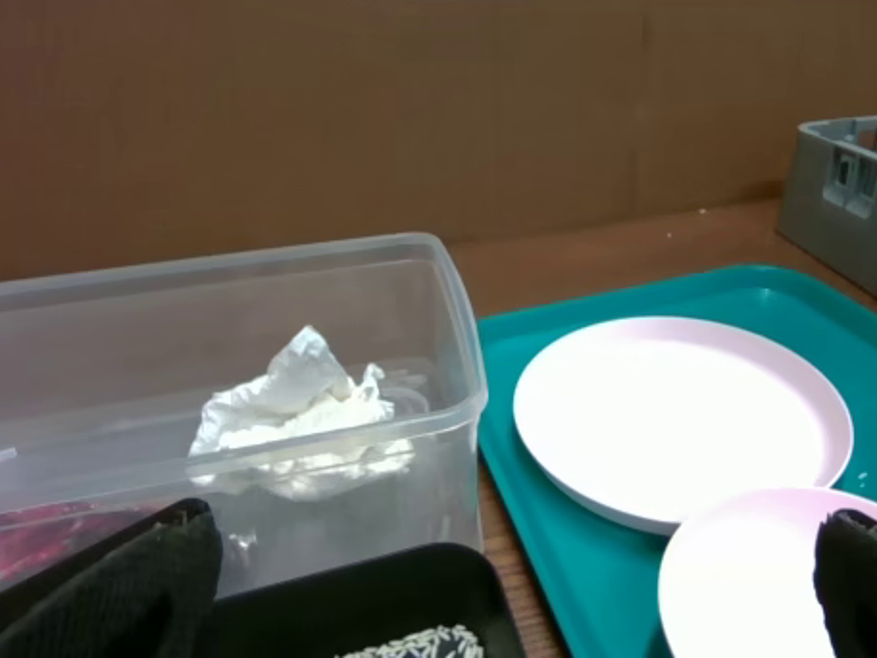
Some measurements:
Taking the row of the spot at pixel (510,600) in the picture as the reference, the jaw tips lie above it.
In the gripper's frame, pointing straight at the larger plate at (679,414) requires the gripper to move down.
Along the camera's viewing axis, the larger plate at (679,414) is 37.1 cm out.
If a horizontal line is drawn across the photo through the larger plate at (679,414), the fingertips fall below it.
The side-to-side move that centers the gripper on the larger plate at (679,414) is 9.4 cm right.
